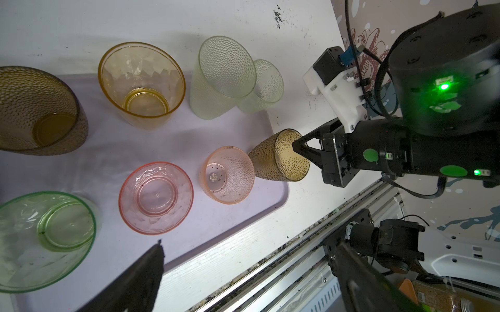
Measured at the fingertips, my distance to the tray at pixel (229, 216) is 0.223 metres.
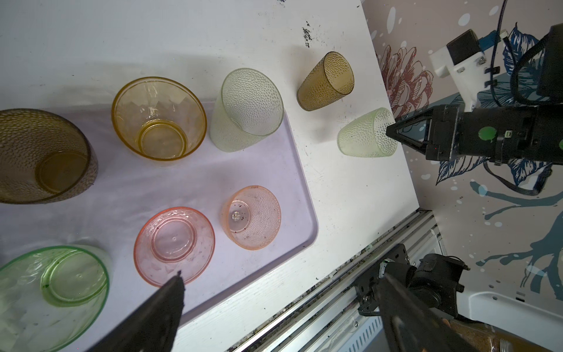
Measured at the fingertips, my distance to the wide brown dimpled tumbler at pixel (46, 156) is 0.288 metres.
